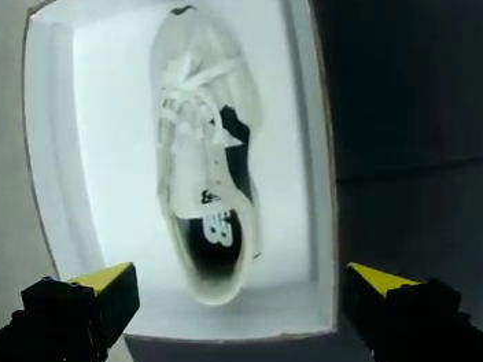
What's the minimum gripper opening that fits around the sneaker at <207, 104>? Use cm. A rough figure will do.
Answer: 8 cm
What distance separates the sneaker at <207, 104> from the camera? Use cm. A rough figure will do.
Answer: 24 cm
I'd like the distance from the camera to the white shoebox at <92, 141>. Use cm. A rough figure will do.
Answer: 33 cm
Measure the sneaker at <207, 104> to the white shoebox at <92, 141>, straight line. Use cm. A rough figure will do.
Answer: 19 cm
